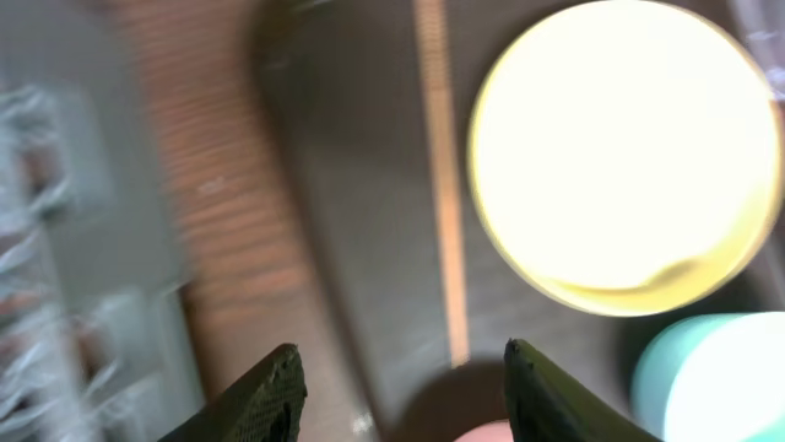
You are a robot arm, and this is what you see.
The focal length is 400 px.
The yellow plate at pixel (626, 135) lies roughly 9.1 in from the fingertips.
